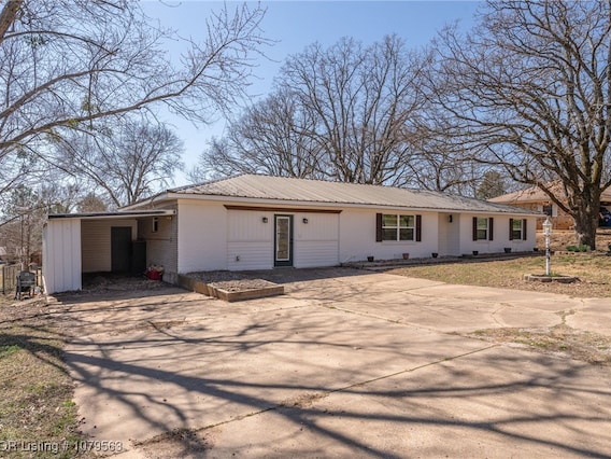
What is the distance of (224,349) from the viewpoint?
514 cm

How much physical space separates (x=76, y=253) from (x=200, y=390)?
8.16 m

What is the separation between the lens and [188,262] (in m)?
11.6

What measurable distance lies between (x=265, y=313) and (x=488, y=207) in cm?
1700

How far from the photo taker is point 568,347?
5.14 m

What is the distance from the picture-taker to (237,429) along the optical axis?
10.0 ft

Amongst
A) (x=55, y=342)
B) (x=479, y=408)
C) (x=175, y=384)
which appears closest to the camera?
(x=479, y=408)

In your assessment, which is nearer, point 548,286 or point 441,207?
point 548,286

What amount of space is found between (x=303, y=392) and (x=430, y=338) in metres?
2.51

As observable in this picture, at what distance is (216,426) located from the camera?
310 cm

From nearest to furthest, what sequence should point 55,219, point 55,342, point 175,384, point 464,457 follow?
point 464,457, point 175,384, point 55,342, point 55,219

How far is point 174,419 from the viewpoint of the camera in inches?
127

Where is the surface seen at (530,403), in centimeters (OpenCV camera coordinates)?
(194, 150, 350)

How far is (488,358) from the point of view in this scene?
15.5 ft

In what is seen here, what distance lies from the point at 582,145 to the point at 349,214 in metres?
10.3

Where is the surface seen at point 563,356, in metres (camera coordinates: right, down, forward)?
(3.05, 1.50, 4.81)

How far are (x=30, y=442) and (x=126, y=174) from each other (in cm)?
3791

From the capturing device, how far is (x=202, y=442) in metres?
2.86

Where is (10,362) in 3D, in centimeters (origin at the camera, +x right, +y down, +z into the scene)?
(-348, 156, 467)

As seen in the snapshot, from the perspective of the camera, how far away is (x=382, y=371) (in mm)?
4280

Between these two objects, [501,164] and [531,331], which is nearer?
[531,331]

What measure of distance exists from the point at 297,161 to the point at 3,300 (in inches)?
1048

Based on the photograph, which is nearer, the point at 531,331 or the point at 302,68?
the point at 531,331
